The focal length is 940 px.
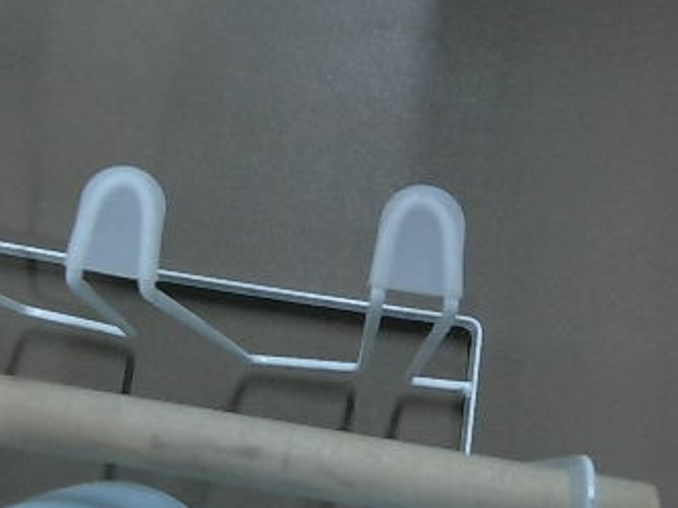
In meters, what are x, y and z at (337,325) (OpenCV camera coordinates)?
(0.000, 0.028, 0.365)

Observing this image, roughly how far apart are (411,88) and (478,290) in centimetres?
8.9

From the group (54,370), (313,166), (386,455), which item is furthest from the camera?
(313,166)

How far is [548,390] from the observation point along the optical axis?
0.364 metres

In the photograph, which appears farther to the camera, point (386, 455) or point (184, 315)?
point (184, 315)

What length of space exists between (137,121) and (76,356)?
0.098 metres

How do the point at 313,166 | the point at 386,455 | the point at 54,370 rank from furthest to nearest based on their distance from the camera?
the point at 313,166, the point at 54,370, the point at 386,455

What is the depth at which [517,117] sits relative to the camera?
0.391 metres

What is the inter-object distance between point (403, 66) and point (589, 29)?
81 mm

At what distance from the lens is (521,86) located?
1.295 ft

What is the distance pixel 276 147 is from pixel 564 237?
0.121m

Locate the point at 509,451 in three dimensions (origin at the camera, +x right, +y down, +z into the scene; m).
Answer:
(0.064, 0.075, 0.357)

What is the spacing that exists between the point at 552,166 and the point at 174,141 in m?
0.154

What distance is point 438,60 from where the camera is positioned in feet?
1.299

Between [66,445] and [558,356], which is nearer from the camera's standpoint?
[66,445]

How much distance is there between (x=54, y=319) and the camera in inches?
14.03

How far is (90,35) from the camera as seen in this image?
1.287ft

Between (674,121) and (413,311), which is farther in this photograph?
(674,121)

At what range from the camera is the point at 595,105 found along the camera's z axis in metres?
0.394

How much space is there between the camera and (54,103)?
384mm

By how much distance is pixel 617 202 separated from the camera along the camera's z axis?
1.259 ft

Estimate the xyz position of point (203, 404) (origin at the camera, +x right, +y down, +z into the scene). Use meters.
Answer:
(-0.051, 0.057, 0.355)

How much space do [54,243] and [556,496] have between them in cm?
24.8
